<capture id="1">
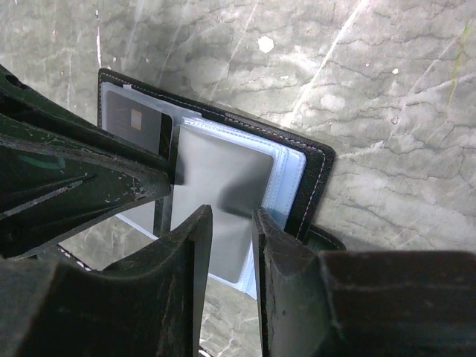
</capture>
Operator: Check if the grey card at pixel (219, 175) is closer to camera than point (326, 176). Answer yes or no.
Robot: No
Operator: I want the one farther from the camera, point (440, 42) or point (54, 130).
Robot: Point (54, 130)
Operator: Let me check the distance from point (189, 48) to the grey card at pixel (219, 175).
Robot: About 6.8 centimeters
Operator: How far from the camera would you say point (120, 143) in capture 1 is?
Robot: About 14.8 centimeters
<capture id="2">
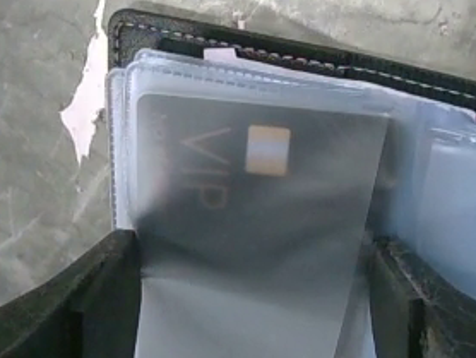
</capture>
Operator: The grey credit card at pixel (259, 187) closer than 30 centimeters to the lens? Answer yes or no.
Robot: Yes
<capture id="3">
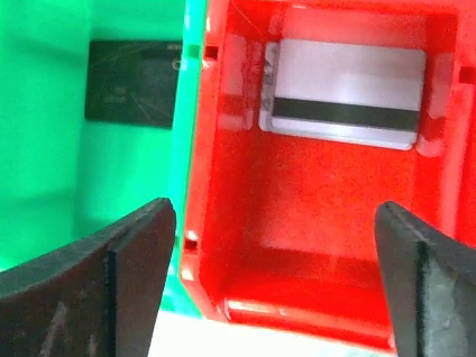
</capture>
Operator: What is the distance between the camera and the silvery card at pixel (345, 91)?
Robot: About 25.7 centimeters
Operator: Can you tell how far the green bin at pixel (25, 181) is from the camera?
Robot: About 26.7 centimeters
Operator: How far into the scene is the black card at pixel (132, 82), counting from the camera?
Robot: About 29.6 centimeters
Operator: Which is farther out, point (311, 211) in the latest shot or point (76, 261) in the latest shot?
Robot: Point (311, 211) in the latest shot
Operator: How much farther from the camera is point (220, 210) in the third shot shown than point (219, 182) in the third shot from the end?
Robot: 7.0 centimeters
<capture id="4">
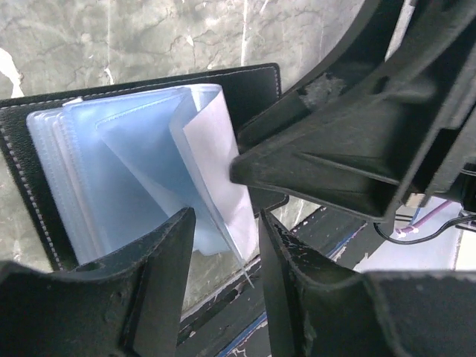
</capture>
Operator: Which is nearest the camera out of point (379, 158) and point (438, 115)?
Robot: Point (438, 115)
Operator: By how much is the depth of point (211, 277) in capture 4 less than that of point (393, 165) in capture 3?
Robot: 4.5 centimeters
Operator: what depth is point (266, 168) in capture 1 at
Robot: About 14.1 centimeters
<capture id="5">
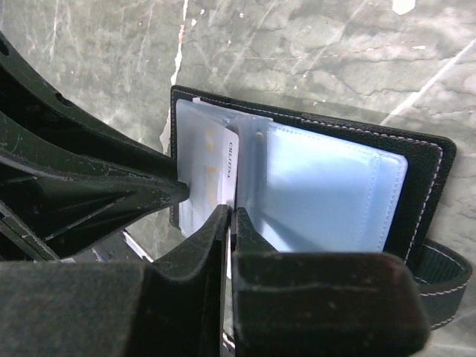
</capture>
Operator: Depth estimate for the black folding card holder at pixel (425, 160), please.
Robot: About 9.6 centimeters
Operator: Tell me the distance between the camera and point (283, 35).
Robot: About 13.7 centimeters
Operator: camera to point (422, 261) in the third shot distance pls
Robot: About 9.4 centimeters
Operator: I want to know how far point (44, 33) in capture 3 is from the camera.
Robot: About 26.1 centimeters
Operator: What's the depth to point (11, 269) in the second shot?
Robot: About 22.5 centimeters
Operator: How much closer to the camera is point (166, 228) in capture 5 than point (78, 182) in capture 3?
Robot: 7.4 centimeters
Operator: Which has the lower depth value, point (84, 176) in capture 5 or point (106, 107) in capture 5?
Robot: Point (84, 176) in capture 5
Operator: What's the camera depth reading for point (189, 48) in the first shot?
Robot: About 15.2 centimeters
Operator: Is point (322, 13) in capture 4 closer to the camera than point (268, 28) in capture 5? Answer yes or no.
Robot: No
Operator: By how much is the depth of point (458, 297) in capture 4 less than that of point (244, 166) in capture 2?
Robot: 10.7 centimeters
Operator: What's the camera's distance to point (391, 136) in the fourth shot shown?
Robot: About 13.1 centimeters
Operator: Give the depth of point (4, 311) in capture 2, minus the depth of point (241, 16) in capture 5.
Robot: -4.6 centimeters
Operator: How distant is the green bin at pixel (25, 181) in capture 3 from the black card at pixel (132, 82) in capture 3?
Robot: About 8.8 centimeters
